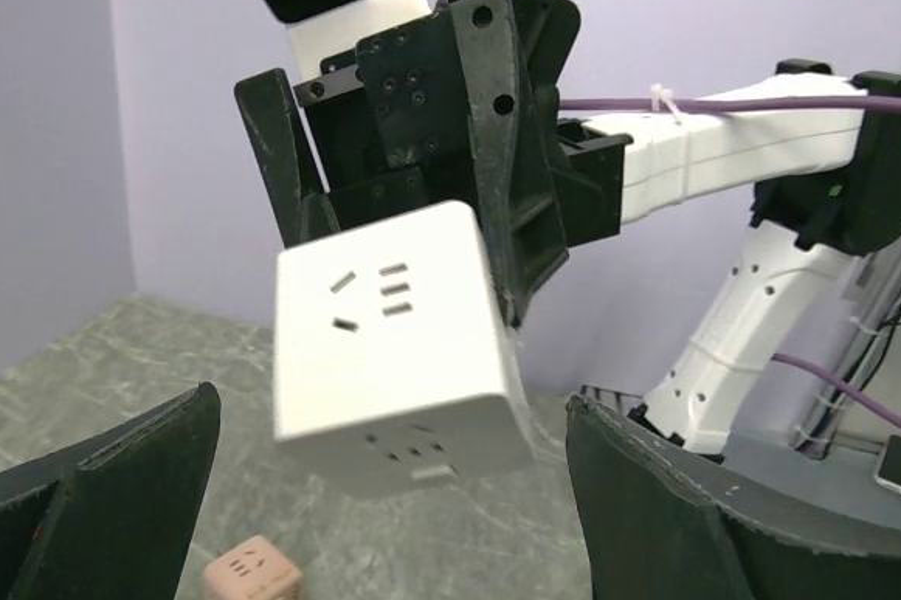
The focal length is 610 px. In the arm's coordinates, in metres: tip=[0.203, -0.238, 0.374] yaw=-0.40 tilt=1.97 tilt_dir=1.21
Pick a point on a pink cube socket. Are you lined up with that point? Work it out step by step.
Pink cube socket: pixel (255, 593)
Going straight down, the gripper lands at: (389, 404)
Gap right in the image ≈ -0.082 m
Gap up in the image ≈ 0.181 m (measured in the arm's xy plane; from this camera angle, the point appears below the landing spot)
Image right, in the arm's axes = (cos(yaw), sin(yaw)) = (cos(-0.40), sin(-0.40)) = (0.921, -0.389)
Image up, in the arm's axes = (-sin(yaw), cos(yaw)) = (0.389, 0.921)
Move = gap right · image right + gap up · image up = -0.082 · (0.921, -0.389) + 0.181 · (0.389, 0.921) = (-0.005, 0.199) m
New position = tip + move = (0.203, -0.238) + (-0.005, 0.199) = (0.198, -0.039) m
Distance to move = √((-0.005)² + 0.199²) = 0.199 m
Lined up (within 0.02 m)? 0.199 ≥ 0.02, so no
